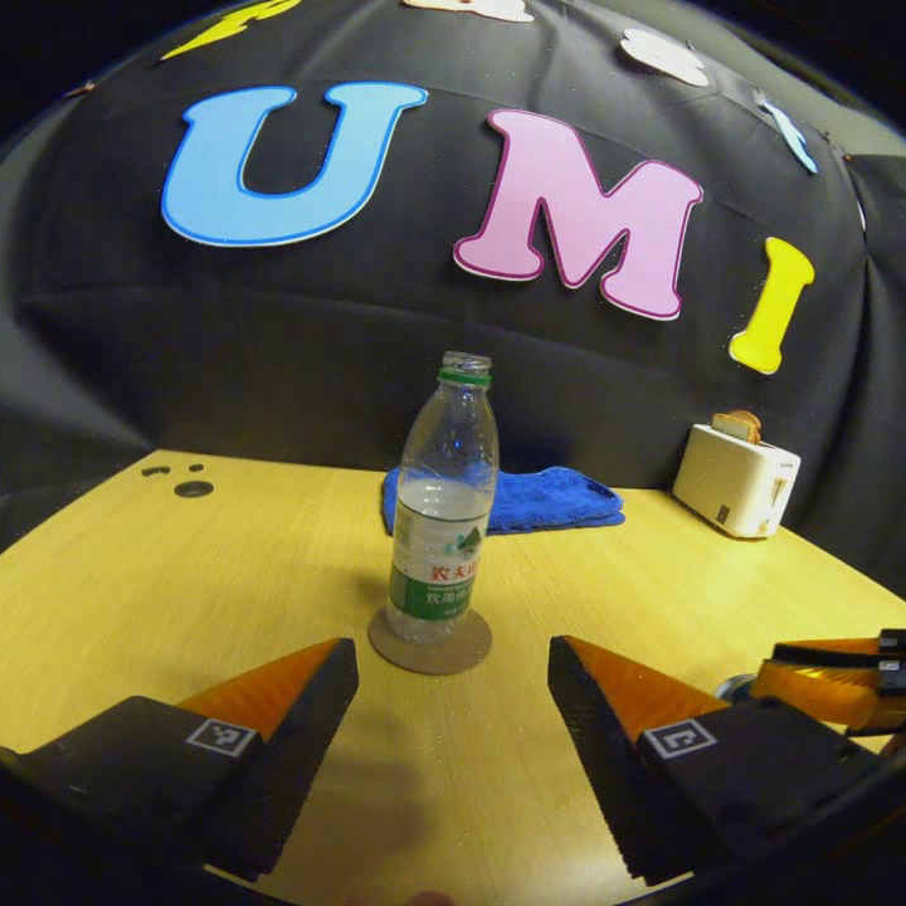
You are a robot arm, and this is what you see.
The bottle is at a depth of 21.3cm.
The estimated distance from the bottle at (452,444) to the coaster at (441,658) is 17.0cm.
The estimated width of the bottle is 5.4cm.
